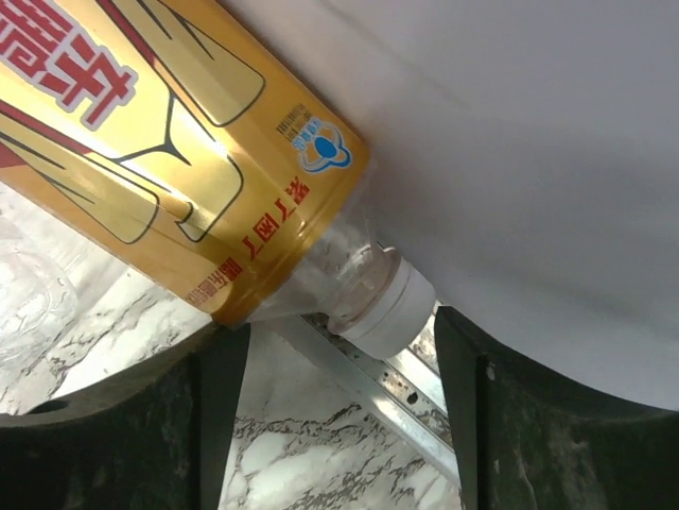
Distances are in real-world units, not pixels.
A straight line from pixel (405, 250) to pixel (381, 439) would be 7.3 cm long.
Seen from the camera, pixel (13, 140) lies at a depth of 9.4 cm.
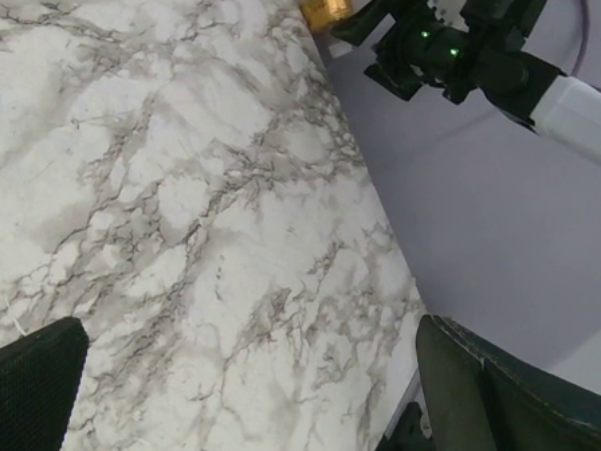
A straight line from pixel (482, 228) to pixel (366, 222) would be 17.8 cm long.
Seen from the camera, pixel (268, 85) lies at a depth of 66.5 cm.
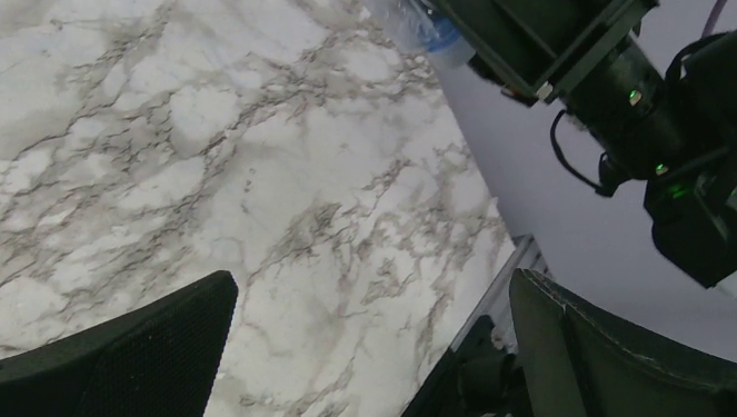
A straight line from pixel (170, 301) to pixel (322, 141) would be 38.9 cm long.
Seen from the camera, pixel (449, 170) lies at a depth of 65.1 cm.
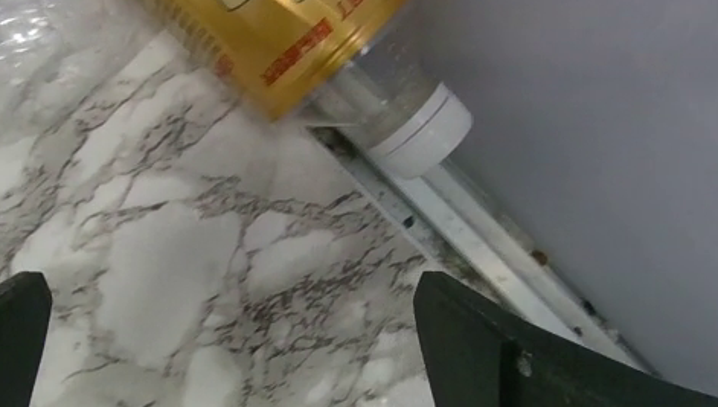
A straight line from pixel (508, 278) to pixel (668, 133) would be 9.5 cm long.
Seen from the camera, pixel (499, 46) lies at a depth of 20.3 cm.
